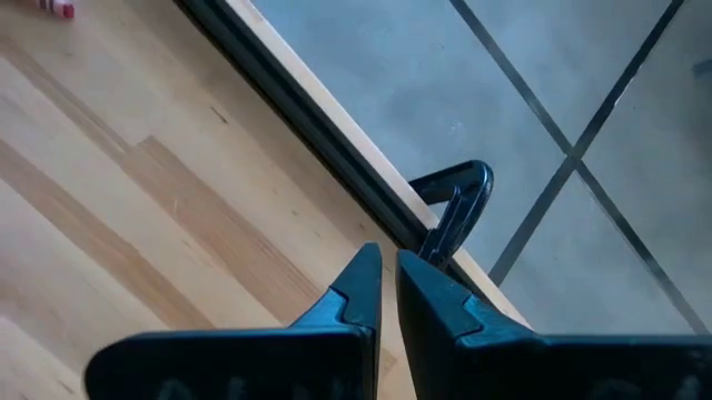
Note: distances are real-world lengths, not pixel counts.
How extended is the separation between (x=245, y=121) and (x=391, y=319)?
0.577ft

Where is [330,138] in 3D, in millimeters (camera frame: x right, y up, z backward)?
(-21, 44, -253)

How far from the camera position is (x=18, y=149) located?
0.636 ft

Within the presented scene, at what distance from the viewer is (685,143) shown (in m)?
2.155

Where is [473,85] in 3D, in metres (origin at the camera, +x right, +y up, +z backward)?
(0.467, 0.486, -1.507)

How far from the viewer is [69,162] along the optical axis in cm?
20.2

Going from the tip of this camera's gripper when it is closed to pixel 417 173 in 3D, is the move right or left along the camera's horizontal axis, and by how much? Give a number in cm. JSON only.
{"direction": "right", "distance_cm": 19.5}

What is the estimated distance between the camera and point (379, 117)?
1295mm

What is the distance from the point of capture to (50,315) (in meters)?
0.189

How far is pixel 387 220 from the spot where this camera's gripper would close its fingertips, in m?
0.159

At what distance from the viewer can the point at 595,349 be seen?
0.119 feet

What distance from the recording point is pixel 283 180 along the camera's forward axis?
251mm

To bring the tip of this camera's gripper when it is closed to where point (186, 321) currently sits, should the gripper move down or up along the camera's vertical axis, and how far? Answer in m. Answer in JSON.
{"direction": "down", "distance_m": 0.053}

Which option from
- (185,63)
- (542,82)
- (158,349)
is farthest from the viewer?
(542,82)

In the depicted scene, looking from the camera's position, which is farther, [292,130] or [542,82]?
[542,82]

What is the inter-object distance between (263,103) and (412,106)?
46.19 inches

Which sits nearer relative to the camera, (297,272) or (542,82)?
(297,272)

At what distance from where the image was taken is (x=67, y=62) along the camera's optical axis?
20.9cm

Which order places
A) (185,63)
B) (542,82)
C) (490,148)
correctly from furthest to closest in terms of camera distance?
(542,82) > (490,148) > (185,63)

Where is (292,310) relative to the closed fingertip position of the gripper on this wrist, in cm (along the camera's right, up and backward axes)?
(-5.7, -5.4, -13.1)

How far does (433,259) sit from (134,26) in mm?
249

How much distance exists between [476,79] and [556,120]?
0.491 metres

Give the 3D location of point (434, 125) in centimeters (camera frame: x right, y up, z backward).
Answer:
(28.0, 29.3, -139.0)

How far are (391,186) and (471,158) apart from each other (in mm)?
1258

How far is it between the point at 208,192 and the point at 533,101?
68.14 inches

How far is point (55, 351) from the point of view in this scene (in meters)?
0.188

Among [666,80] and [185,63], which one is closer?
[185,63]
